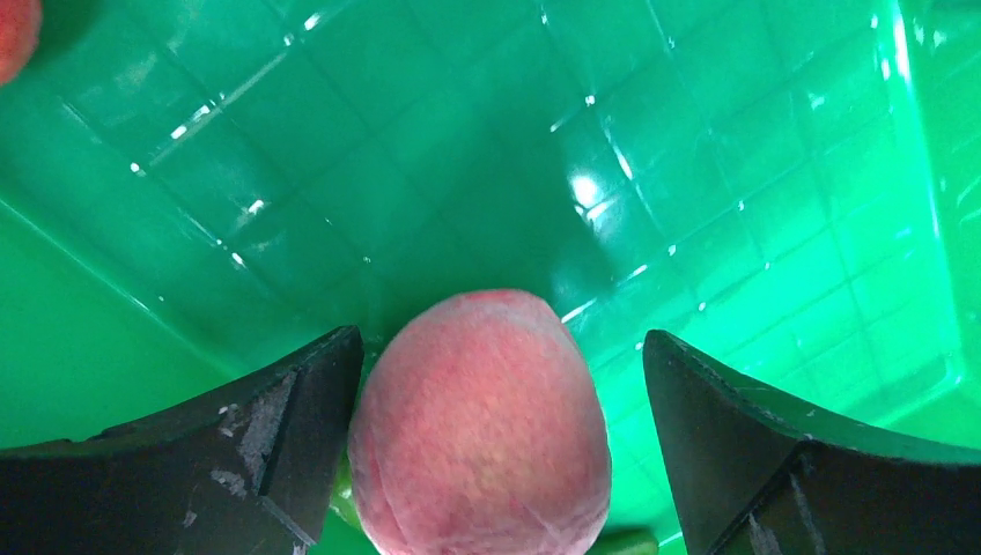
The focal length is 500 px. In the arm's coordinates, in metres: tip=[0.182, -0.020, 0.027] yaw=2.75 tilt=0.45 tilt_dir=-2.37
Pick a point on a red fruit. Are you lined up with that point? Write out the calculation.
Red fruit: pixel (478, 448)
Where the gripper would land: (498, 342)
Error right in the picture ≈ -0.011 m
Error up in the picture ≈ -0.009 m
Picture right, in the arm's axes = (cos(yaw), sin(yaw)) = (cos(2.75), sin(2.75)) = (-0.924, 0.382)
Picture up, in the arm's axes = (-sin(yaw), cos(yaw)) = (-0.382, -0.924)
Move = error right × picture right + error up × picture up = -0.011 × (-0.924, 0.382) + (-0.009) × (-0.382, -0.924) = (0.014, 0.004) m
Target = tip + move = (0.182, -0.020) + (0.014, 0.004) = (0.196, -0.016) m
Length of the move = √(0.014² + 0.004²) = 0.015 m
Lined up (within 0.02 m)? 0.015 < 0.02, so yes
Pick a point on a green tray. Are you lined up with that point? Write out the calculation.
Green tray: pixel (294, 164)
Where the gripper would land: (498, 342)
Error right in the picture ≈ -0.052 m
Error up in the picture ≈ 0.052 m
Picture right, in the arm's axes = (cos(yaw), sin(yaw)) = (cos(2.75), sin(2.75)) = (-0.924, 0.382)
Picture up, in the arm's axes = (-sin(yaw), cos(yaw)) = (-0.382, -0.924)
Move = error right × picture right + error up × picture up = -0.052 × (-0.924, 0.382) + 0.052 × (-0.382, -0.924) = (0.028, -0.068) m
Target = tip + move = (0.182, -0.020) + (0.028, -0.068) = (0.210, -0.088) m
Length of the move = √(0.028² + (-0.068)²) = 0.074 m
Lined up (within 0.02 m)? 0.074 ≥ 0.02, so no
